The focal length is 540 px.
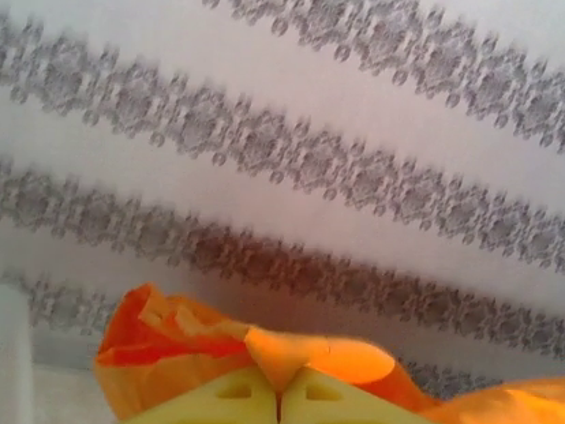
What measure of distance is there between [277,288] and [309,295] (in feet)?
0.132

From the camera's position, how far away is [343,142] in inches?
20.07

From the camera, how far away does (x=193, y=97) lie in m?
0.462

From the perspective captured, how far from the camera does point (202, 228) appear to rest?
54.8 centimetres

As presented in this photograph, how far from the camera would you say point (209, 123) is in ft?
1.570

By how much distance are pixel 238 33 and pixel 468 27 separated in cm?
19.8

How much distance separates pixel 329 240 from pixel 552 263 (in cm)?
28.4

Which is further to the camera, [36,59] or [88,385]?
[88,385]

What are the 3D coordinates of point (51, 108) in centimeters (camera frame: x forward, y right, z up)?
(44.9, -19.6, 8.8)

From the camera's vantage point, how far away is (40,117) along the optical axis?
0.453 m

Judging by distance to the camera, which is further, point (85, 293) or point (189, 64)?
point (85, 293)

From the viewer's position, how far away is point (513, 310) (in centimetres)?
69.2

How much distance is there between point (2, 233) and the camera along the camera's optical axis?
0.519m

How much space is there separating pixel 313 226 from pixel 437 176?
13.7cm

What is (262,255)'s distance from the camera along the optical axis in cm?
58.1

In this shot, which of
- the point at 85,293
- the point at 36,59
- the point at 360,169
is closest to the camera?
the point at 36,59

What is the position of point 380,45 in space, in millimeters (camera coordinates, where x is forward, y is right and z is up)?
(456, 83, 142)

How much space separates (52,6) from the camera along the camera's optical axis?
40.0 cm

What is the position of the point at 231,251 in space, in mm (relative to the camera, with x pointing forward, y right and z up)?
(572, -54, -42)

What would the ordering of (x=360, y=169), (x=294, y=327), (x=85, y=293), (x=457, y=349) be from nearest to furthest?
(x=360, y=169)
(x=85, y=293)
(x=294, y=327)
(x=457, y=349)

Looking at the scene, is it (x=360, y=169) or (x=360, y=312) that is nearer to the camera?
(x=360, y=169)

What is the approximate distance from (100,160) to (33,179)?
2.57 inches

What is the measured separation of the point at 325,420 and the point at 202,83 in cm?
41.3
